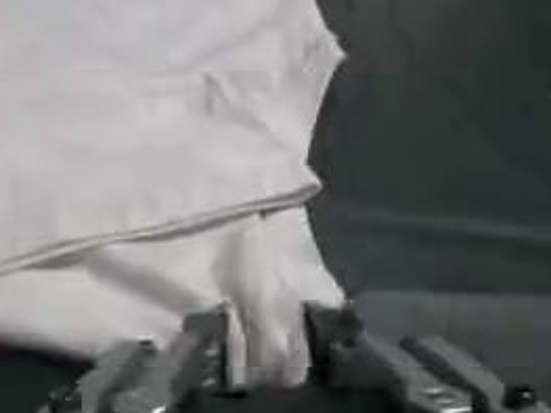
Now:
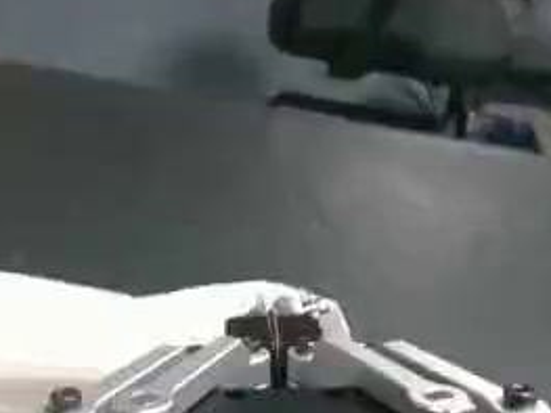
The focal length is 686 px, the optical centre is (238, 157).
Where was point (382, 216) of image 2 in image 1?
out of view
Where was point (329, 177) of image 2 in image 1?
out of view
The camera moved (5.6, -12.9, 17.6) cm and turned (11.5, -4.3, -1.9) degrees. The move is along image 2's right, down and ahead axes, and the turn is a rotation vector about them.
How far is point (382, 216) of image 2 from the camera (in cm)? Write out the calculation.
Match in image 1: out of view, so can't triangulate
Depth by eye ≈ 41.3 cm
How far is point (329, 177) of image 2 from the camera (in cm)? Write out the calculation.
Match in image 1: out of view, so can't triangulate
Depth by eye ≈ 44.6 cm
